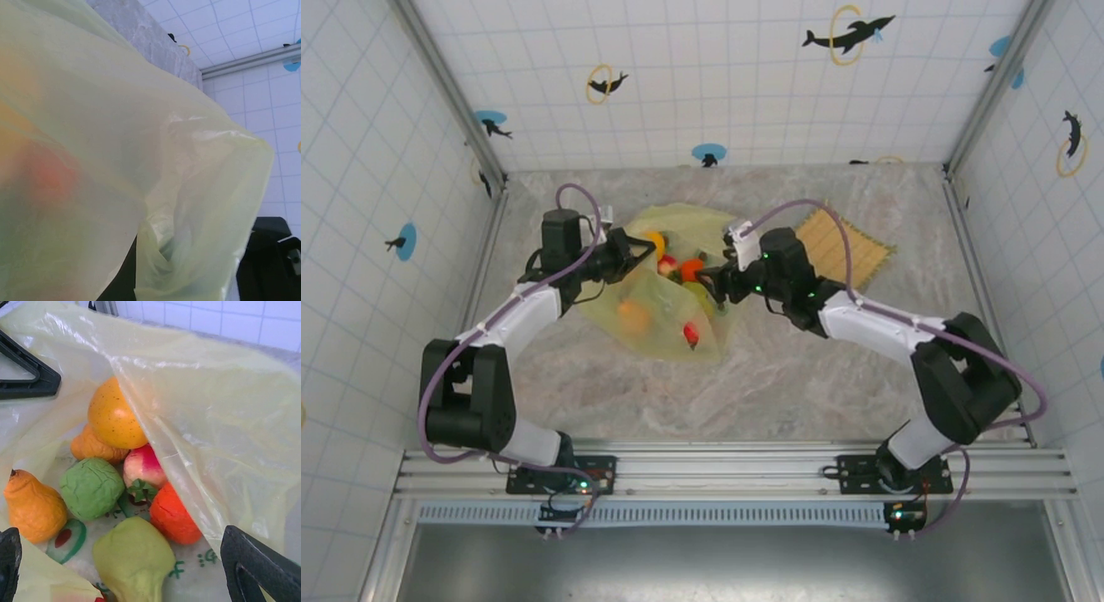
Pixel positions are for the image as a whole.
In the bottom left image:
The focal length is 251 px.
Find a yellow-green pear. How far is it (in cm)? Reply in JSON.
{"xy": [133, 557], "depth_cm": 20.4}
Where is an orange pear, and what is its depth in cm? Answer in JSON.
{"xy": [34, 507], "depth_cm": 26.4}
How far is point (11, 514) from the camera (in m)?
0.27
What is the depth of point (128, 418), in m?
0.24
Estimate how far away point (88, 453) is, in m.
0.31
